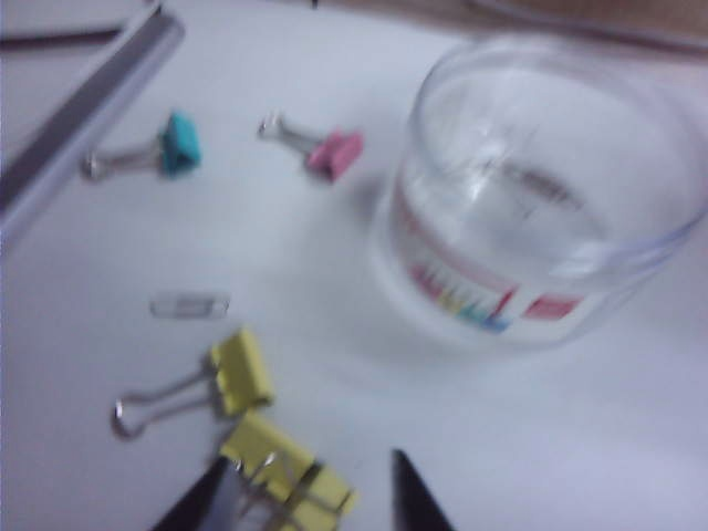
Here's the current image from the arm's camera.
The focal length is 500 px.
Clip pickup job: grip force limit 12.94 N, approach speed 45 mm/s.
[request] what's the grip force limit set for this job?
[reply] 12.94 N
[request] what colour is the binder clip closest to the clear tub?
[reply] Pink
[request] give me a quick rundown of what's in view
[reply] A clear round plastic tub with a colourful label sits on a white surface, with binder clips and a paper clip scattered beside it. A grey bar-like object runs along the upper left, and dark gripper tips show at the bottom edge.
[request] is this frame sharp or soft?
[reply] It's soft and blurry overall, with little fine detail.
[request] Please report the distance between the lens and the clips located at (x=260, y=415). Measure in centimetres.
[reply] About 16.9 cm
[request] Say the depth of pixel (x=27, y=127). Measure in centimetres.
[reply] About 22.7 cm
